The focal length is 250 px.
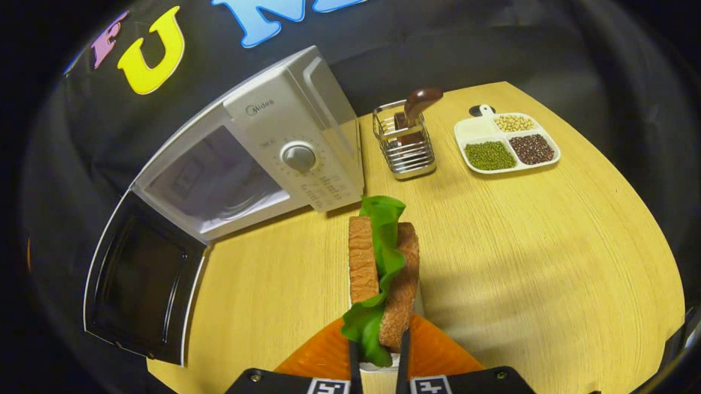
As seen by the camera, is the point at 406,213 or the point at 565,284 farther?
the point at 406,213

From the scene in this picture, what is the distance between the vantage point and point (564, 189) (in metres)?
0.23

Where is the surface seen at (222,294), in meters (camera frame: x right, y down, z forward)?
(-0.261, 0.210, 0.390)

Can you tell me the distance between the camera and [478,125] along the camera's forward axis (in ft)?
1.20

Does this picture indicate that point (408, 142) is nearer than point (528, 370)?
No

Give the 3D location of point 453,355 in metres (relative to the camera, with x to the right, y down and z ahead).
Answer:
(0.043, 0.078, 0.076)

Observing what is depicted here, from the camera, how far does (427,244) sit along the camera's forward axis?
284mm

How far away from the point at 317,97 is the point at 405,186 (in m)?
0.20

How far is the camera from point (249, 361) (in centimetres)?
26.0

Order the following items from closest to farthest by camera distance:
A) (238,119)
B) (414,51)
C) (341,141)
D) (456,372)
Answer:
(456,372)
(238,119)
(341,141)
(414,51)

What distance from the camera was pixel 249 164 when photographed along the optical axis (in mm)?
368

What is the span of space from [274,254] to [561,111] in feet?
2.81

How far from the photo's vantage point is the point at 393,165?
37.1 cm

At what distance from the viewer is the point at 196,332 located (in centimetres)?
34.8

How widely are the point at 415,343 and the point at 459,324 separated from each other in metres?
0.15

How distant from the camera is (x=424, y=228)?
11.95 inches

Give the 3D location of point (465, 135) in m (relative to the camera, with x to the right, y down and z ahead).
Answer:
(0.194, -0.124, 0.370)

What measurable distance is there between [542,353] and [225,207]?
0.59 meters

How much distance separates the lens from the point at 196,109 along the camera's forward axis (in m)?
0.55

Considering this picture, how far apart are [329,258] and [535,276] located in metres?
0.28

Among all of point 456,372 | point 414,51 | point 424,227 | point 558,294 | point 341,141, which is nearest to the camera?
point 456,372

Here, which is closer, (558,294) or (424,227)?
(558,294)

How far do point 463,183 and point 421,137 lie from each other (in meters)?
0.10
